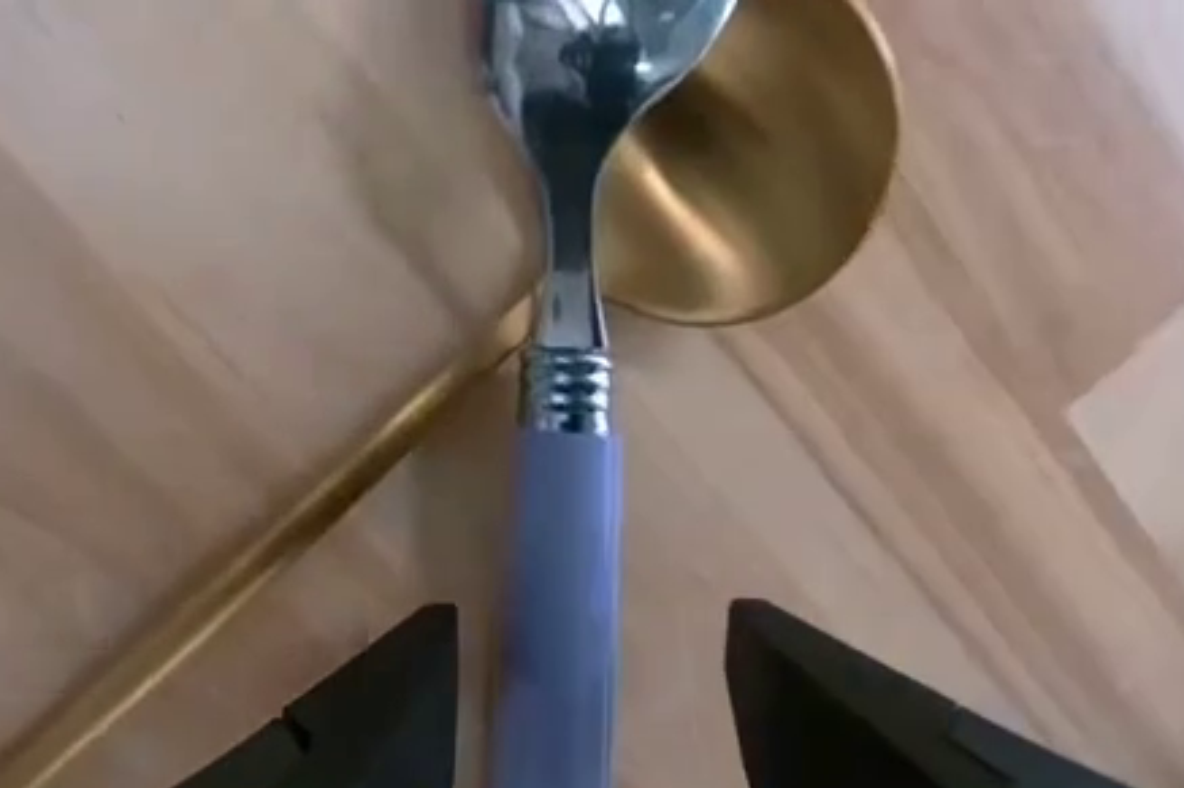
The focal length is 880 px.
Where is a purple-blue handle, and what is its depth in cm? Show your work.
Location: (548, 773)
Edges: (497, 701), (614, 706)
Size in pixels = √((614 − 497)² + (706 − 701)²) = 117 px
Physical size ≈ 1.5 cm
Distance = focal length × physical size ÷ size in pixels = 880 × 1.5 ÷ 117 = 11.3 cm
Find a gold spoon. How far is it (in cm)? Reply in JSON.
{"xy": [754, 163], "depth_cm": 10.9}
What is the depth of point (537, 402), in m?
0.107
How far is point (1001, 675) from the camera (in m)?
0.134
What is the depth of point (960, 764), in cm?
6.5
